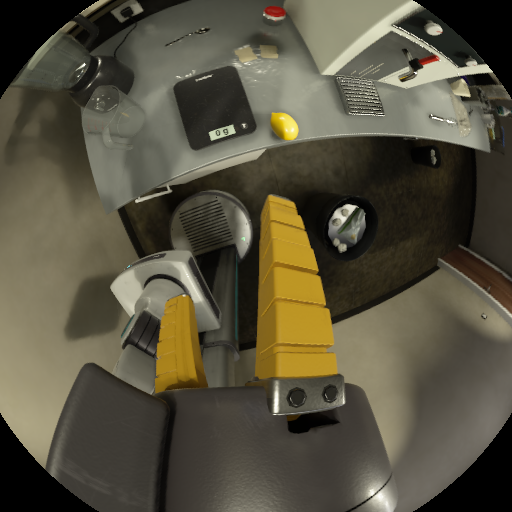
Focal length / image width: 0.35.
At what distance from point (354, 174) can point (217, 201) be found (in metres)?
1.136

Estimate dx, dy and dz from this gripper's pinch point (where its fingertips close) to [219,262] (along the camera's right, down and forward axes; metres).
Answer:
(-0.199, 0.013, 0.858)

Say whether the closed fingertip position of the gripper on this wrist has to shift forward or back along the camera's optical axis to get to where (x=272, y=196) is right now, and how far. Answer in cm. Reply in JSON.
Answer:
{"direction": "back", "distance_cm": 4.0}

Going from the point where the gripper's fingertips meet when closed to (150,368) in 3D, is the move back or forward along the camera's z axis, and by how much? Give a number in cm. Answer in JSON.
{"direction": "forward", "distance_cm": 10.9}

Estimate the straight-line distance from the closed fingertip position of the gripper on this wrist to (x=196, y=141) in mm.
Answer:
396

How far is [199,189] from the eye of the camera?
1228 mm

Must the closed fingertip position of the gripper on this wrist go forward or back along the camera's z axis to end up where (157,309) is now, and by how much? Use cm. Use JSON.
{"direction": "forward", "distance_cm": 22.6}

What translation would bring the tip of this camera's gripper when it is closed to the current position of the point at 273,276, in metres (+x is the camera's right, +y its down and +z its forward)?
(0.010, -0.018, -0.085)

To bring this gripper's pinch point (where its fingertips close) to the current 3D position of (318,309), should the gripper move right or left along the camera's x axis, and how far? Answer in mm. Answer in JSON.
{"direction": "right", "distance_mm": 22}

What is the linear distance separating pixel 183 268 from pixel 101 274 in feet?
2.916

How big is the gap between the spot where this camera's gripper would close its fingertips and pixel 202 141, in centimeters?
39.2

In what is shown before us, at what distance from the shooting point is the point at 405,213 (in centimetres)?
143.6

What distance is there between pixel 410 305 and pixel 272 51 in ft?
8.250

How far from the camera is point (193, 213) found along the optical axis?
1059mm

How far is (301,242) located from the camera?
0.070 metres

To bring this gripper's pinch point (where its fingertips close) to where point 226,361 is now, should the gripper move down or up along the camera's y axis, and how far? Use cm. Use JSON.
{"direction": "down", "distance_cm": 27.0}

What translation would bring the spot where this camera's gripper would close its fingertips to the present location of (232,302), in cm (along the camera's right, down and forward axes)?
(-8.6, 15.6, 54.1)

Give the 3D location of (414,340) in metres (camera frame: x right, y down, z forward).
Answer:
(1.611, 0.859, 1.192)

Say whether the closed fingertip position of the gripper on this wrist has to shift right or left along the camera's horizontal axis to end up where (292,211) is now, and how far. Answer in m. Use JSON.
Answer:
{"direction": "right", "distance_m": 0.024}

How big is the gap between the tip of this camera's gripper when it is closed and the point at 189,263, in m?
0.363
